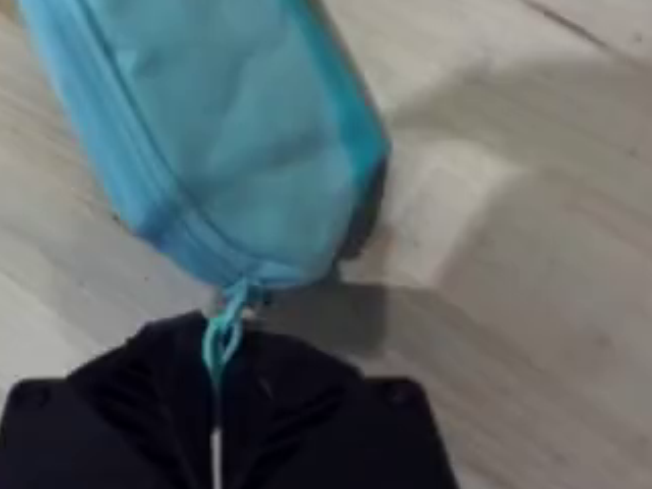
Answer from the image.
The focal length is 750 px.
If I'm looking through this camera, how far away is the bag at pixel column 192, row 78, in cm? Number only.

18.5

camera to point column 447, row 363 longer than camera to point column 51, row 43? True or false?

true

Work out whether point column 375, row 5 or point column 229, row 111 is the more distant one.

point column 375, row 5

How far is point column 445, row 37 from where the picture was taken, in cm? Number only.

24.9

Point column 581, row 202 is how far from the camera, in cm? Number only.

24.8

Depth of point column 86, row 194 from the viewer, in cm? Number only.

28.0

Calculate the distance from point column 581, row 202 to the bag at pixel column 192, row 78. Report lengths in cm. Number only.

13.1

